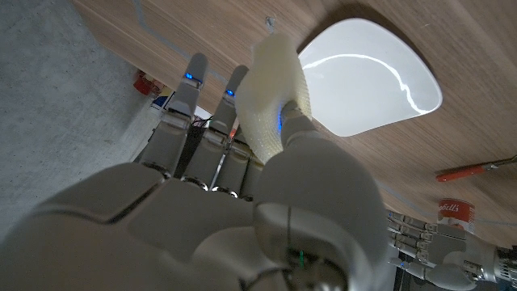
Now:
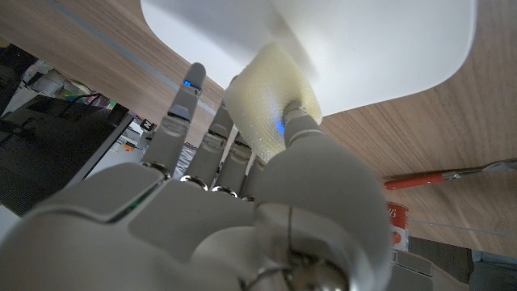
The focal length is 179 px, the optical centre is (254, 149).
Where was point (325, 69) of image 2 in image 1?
[372, 104]
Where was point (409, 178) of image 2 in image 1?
[457, 171]
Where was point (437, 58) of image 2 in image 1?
[429, 99]
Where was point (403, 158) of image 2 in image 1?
[445, 154]
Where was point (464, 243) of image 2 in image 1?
out of view
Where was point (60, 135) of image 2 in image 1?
[187, 147]
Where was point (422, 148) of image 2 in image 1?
[455, 146]
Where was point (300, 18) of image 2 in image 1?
[358, 86]
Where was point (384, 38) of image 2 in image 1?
[400, 92]
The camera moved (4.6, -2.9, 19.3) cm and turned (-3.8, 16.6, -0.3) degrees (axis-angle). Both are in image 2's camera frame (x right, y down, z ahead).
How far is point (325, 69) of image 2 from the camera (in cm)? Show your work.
Match in image 1: (372, 104)
Lens distortion: small, but non-square pixels can throw off triangulation
Estimated depth ~ 15.7 cm
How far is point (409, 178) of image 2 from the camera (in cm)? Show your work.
Match in image 1: (457, 171)
Lens distortion: small
Without the rotation = (457, 171) rotated by (3.8, -16.6, 0.3) degrees = (365, 156)
Shift in x = 365 - 409 = -44 px
Pixels from centre = 365 - 254 = 111 px
Depth = (focal length * move right - pixels from centre * move ahead) / shift = (179 * 4.6 - 111 * 19.3) / (-44) = (823.4 - 2142.3) / (-44) = -1318.9 / (-44) = 30.0 cm
